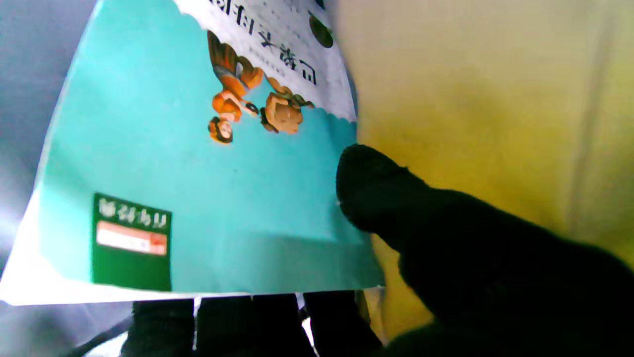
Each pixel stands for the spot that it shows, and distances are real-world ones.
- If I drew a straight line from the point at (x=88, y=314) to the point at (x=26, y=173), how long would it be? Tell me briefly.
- About 7.2 cm, straight-line.
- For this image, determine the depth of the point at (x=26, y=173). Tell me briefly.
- Maybe 11.2 cm.
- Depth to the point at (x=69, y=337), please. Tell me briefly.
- Roughly 12.5 cm.
